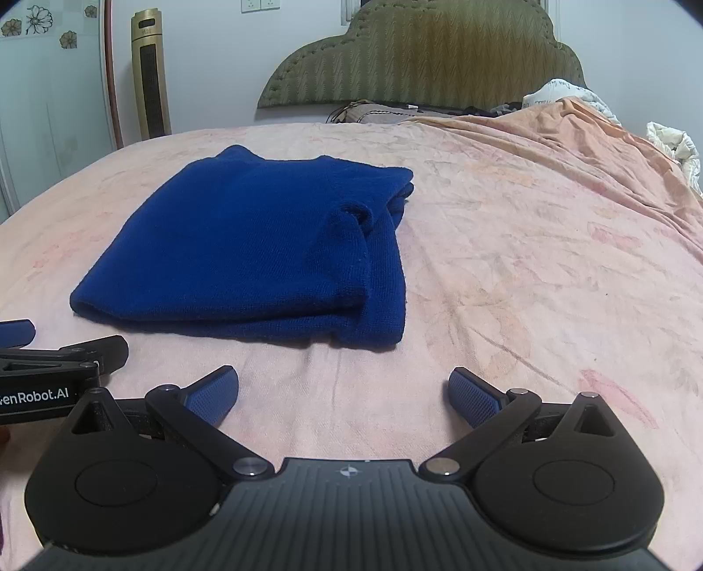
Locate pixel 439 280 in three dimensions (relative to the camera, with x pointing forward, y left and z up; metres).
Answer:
(0.208, -0.059, 0.009)

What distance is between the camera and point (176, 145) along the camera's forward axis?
0.57m

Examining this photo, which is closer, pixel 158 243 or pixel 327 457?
pixel 327 457

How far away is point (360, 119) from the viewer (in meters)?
1.03

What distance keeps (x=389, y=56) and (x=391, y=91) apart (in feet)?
0.58

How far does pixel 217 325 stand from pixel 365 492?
0.440ft

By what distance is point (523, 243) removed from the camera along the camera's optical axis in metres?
0.25

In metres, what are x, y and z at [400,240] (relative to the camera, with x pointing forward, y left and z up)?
(0.248, -0.041, 0.041)

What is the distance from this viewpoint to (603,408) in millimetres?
69

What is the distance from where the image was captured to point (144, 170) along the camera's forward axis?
0.43 metres

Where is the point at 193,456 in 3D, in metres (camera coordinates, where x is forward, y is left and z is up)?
(0.056, 0.032, -0.033)

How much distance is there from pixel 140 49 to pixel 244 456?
1455 millimetres

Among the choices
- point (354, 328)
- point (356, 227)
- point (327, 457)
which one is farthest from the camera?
point (356, 227)

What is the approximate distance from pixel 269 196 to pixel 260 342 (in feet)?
0.42

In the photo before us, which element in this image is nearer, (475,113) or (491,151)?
(491,151)

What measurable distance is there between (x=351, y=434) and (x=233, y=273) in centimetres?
10.6

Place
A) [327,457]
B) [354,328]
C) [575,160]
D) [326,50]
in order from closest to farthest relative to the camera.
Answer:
[327,457]
[354,328]
[575,160]
[326,50]

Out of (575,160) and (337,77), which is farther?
(337,77)

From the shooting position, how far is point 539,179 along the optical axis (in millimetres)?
387

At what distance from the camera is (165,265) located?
18.0 centimetres

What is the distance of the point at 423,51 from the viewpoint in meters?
1.17

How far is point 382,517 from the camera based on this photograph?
44 millimetres

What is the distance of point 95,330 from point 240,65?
146.0 cm
